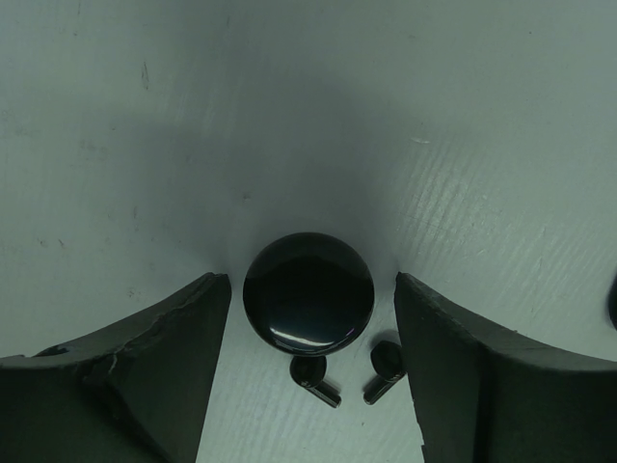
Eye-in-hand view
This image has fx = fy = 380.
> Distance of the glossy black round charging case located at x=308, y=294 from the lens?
13.5 centimeters.
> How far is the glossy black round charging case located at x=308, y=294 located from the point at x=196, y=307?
4.1 centimeters.
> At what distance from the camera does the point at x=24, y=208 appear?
14.5 centimeters.
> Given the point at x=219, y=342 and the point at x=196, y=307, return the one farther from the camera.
The point at x=219, y=342.
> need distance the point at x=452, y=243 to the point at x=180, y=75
11.7 centimeters.
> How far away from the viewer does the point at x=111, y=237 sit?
14.8 centimeters.
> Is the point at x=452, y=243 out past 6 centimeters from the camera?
Yes.
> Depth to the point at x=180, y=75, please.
12.9 centimeters.
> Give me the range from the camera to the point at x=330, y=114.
13.3 centimeters.
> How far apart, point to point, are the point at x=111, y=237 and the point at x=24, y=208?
3.4 centimeters.
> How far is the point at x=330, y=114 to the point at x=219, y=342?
9.1 centimeters.
